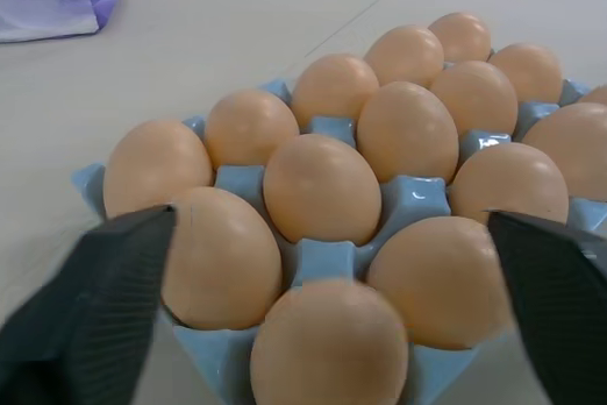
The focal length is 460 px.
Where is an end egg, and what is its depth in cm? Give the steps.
Location: (328, 361)
Edges: (250, 364), (408, 364)
Apparent span = 408 - 250 = 158 px
Physical span ~ 3.9 cm
Distance = focal length * physical span / apparent span = 460 * 3.9 / 158 = 11.4 cm
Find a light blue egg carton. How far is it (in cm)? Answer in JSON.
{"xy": [326, 258], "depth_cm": 13.7}
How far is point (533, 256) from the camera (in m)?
0.085
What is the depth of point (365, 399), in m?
0.104
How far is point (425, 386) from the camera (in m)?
0.111
